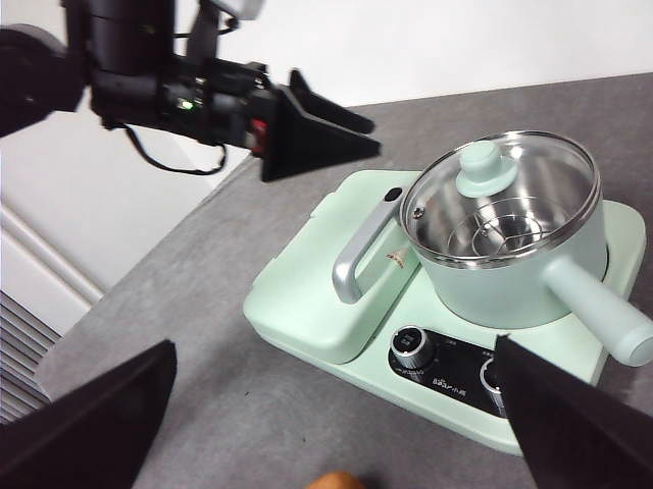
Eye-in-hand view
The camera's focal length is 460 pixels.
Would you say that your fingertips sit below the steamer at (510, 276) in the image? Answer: yes
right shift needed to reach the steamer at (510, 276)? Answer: yes
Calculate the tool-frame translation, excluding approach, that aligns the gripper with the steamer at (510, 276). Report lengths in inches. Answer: right 5, down 3
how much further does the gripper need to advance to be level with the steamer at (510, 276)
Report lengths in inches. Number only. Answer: 8
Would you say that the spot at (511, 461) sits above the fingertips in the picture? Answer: no
